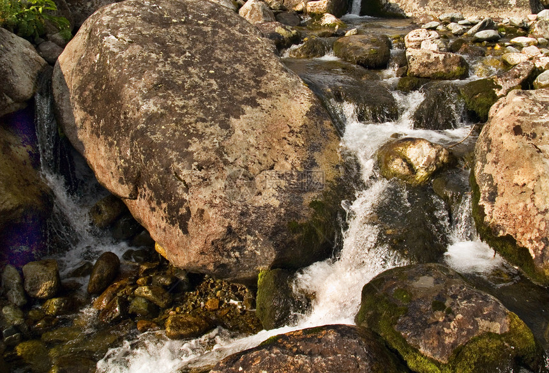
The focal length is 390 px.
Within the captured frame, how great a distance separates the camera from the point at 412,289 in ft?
15.2

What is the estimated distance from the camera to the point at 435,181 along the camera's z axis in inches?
264

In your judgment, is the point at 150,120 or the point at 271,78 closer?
the point at 150,120

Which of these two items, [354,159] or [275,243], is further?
[354,159]

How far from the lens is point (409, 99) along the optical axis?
30.0 ft

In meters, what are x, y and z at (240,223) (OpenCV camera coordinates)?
(-0.48, 0.53, 5.51)

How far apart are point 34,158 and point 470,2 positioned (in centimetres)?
1724

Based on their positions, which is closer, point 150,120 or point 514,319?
point 514,319

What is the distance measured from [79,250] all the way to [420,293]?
6.08 meters

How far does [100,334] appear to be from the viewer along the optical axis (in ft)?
18.4

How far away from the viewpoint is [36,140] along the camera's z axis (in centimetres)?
740

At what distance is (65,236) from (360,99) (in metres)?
6.75

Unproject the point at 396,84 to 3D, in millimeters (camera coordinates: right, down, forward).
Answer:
(3069, -2556, 9680)

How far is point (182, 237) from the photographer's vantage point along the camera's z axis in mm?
5668

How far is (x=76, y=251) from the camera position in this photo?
727 centimetres

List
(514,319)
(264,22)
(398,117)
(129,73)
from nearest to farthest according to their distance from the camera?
(514,319)
(129,73)
(398,117)
(264,22)

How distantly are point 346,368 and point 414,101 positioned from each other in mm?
7157

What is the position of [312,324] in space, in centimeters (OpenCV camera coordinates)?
(53, 192, 537)

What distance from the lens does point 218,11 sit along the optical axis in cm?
810

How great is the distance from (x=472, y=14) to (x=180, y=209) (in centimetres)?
1614

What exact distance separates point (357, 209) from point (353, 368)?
323cm

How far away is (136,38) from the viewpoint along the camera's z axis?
6957 mm

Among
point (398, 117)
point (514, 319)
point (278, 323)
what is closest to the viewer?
point (514, 319)
